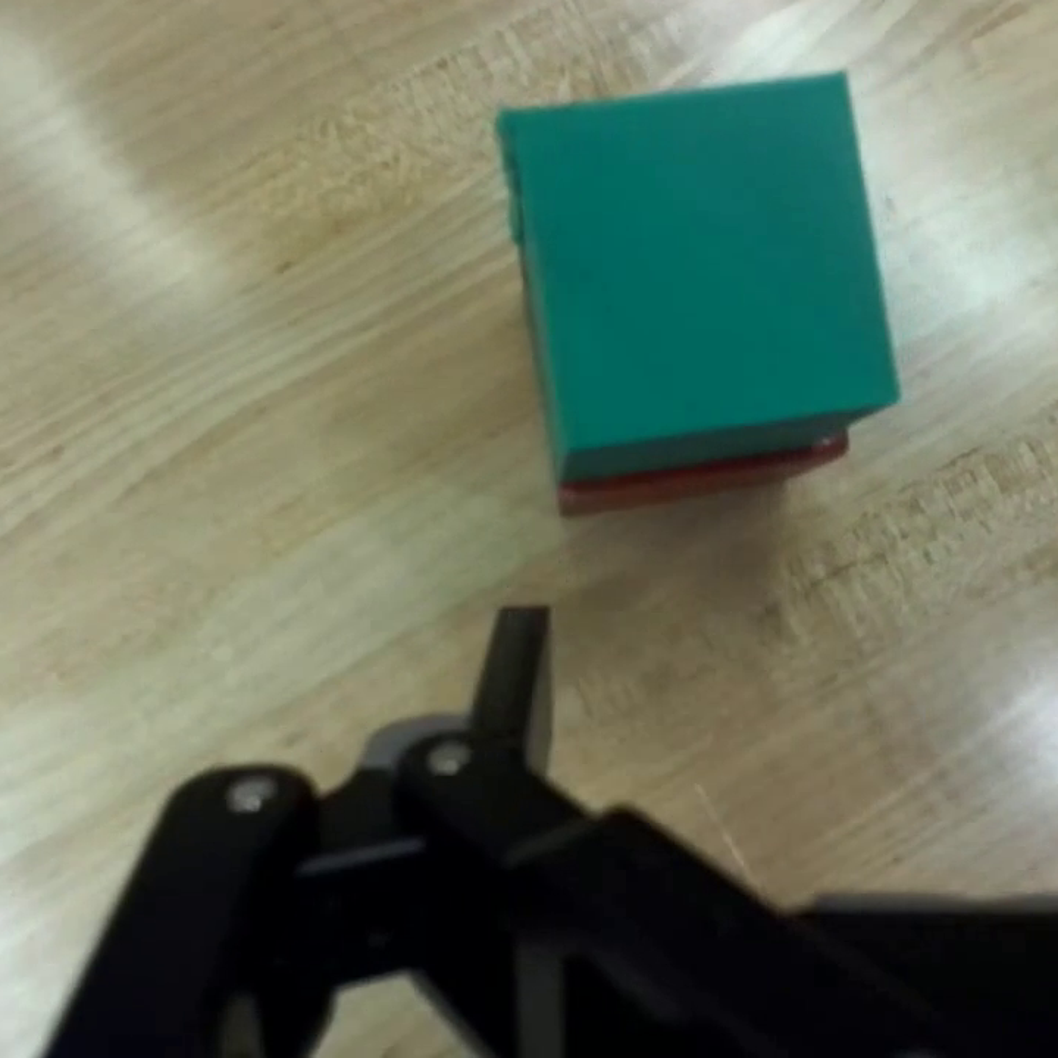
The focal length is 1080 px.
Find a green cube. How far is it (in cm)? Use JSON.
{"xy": [691, 222], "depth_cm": 14.0}
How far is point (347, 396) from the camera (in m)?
0.228
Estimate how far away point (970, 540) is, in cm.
23.8
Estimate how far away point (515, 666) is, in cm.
13.4
